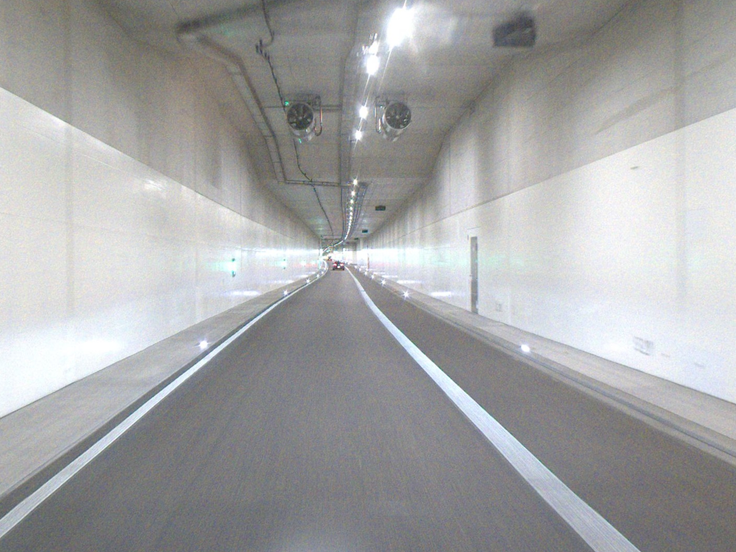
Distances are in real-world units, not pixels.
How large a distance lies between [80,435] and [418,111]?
20.8 metres

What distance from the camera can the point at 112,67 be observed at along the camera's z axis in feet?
40.4

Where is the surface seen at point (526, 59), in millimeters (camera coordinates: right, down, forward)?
(3430, -4460, 18241)

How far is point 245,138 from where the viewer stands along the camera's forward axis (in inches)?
1222

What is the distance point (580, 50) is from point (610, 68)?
1623 mm

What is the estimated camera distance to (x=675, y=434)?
7569 millimetres

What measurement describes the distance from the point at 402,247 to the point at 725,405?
46096mm

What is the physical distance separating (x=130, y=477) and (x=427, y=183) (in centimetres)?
3196

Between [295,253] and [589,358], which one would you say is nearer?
[589,358]

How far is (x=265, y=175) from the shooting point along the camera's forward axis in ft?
118

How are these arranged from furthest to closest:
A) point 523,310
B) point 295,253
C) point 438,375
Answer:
point 295,253
point 523,310
point 438,375

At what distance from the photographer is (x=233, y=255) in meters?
27.0

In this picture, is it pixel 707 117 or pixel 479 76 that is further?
pixel 479 76

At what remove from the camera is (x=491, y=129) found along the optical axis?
72.9 ft

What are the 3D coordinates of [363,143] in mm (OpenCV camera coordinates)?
(-205, -4866, 32195)

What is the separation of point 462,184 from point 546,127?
10499 millimetres

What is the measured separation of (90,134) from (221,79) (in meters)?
10.5

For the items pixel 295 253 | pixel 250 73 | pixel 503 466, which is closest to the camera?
pixel 503 466

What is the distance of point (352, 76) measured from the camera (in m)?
20.7

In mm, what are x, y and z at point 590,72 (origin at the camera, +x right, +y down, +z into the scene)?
(3623, -3171, 13773)

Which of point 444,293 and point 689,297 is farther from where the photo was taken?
point 444,293

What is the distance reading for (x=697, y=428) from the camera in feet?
25.9

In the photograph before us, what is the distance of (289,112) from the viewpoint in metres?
23.2
